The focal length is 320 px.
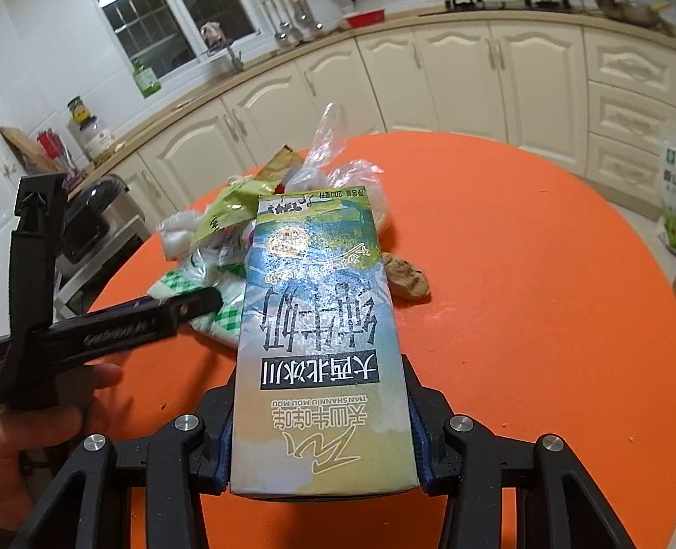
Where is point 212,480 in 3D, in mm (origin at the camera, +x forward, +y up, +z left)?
(59, -47, 28)

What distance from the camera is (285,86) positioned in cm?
128.8

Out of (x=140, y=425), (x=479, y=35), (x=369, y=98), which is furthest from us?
(x=369, y=98)

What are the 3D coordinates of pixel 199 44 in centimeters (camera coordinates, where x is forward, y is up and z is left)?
(139.1, 134.9, 77.9)

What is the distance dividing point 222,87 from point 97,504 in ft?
4.66

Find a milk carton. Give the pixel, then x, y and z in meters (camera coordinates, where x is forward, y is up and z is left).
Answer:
(320, 341), at (0.088, -0.019, 0.005)

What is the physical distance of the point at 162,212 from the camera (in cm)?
117.6

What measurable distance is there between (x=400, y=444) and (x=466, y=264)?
0.416 feet

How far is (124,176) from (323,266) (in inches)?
50.68

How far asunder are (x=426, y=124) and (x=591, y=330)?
164.6 cm

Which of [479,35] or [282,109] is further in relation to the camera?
[282,109]

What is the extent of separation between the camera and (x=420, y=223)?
21.2 centimetres

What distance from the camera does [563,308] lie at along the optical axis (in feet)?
0.43

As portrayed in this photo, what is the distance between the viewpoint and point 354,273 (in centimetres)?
10.3

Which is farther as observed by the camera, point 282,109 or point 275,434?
point 282,109

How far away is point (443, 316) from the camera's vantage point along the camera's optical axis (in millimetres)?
156

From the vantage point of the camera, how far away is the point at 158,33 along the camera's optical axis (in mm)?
1232

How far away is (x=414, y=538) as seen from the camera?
90 mm
